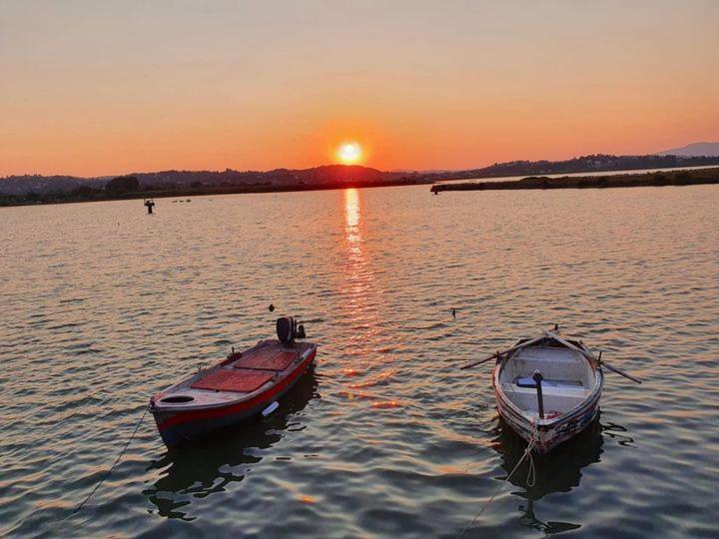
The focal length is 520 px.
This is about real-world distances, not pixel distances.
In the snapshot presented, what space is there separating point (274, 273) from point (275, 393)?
29136 mm

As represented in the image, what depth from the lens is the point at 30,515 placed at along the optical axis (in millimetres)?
13297

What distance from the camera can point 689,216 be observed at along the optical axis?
7212cm

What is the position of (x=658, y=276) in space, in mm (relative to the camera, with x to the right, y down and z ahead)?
(20992, 526, 36375)

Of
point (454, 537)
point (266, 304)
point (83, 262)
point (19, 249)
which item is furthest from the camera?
point (19, 249)

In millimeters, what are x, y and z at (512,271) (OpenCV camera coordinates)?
(12321, 201, 41656)

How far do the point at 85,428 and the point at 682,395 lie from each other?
20.7 metres

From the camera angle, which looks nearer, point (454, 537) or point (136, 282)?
point (454, 537)

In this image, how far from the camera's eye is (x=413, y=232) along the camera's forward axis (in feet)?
260

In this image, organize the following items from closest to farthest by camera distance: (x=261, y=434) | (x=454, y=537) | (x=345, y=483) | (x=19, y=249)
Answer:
(x=454, y=537) < (x=345, y=483) < (x=261, y=434) < (x=19, y=249)

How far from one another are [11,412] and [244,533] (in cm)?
1268

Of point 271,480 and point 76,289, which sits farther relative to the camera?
point 76,289

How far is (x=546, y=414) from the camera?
574 inches

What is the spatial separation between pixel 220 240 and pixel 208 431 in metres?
65.5

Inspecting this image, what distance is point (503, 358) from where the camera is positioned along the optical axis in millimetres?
18469

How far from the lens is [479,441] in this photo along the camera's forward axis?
51.6ft

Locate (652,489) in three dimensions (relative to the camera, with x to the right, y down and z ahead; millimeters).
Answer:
(7365, 5533, 13023)

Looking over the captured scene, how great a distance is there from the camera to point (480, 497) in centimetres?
1307

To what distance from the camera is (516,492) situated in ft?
43.2

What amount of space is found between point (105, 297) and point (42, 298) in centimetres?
507

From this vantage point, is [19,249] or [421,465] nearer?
[421,465]

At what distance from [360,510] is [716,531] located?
25.9ft

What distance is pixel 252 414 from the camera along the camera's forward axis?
1734cm
